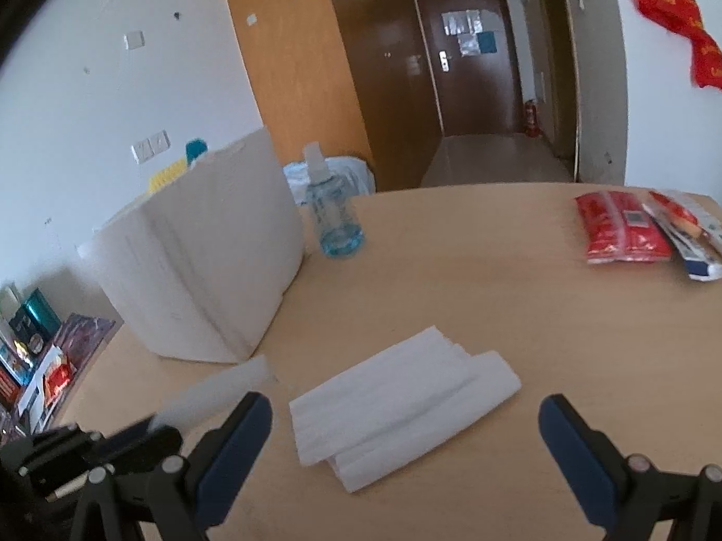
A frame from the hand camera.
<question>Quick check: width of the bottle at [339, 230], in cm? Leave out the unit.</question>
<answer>4.3</answer>
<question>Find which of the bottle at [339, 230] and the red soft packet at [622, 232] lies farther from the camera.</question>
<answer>bottle</answer>
